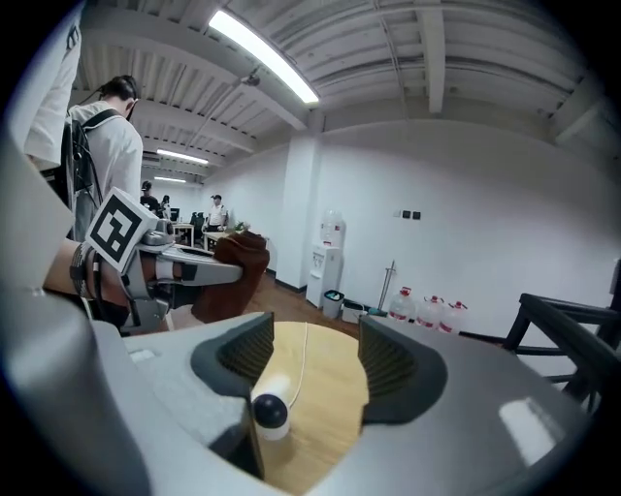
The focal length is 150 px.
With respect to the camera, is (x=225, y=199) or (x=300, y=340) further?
(x=225, y=199)

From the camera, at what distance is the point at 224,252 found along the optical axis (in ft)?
0.522

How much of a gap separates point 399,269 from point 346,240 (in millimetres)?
741

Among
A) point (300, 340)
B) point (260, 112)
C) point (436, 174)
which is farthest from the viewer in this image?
point (260, 112)

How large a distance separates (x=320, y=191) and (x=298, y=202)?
0.370 meters

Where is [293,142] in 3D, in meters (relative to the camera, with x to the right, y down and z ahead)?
(-0.323, -1.700, 2.126)

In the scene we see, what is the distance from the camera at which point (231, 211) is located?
3667mm

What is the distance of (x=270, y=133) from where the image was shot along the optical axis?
2.704 m

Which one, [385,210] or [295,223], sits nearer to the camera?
[385,210]

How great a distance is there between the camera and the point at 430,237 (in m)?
1.333

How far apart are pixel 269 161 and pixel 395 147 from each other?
2.388m

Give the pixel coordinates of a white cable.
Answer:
(304, 358)

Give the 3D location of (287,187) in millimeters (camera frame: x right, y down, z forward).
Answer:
(-402, -920, 2214)

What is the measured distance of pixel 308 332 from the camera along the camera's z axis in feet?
1.569

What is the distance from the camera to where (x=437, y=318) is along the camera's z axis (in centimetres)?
115.1

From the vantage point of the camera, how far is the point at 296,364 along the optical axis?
0.336m

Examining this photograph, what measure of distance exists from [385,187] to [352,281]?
125.3cm

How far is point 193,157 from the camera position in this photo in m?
2.586
